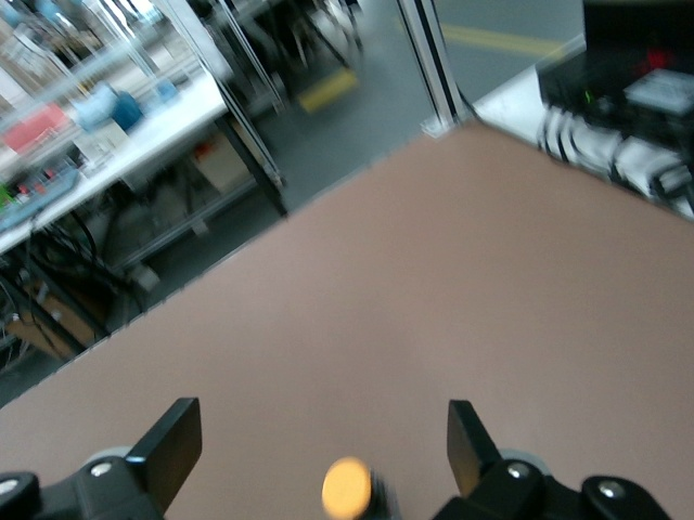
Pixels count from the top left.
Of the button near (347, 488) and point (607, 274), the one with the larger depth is point (607, 274).
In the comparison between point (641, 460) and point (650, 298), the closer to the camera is point (641, 460).
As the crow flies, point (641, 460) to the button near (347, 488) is 21.2cm.
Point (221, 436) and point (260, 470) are 7.7cm apart.
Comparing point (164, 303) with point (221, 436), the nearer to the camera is point (221, 436).
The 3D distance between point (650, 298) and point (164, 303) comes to 68.2cm.
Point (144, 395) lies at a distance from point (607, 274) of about 59.0cm.
